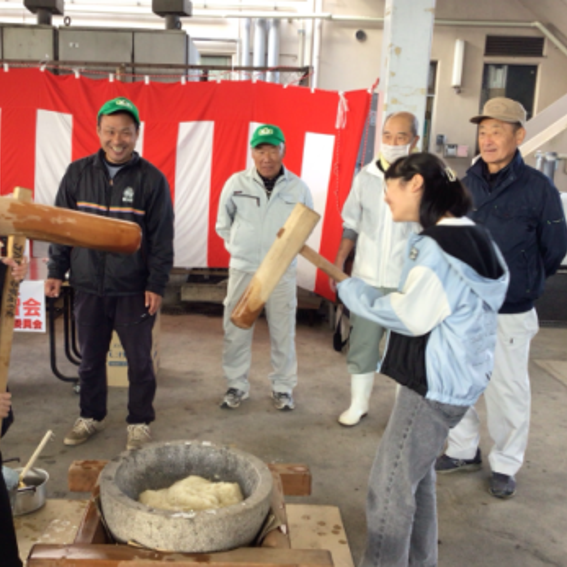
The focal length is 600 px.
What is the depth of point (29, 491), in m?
2.559
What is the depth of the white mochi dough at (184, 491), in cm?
180.8
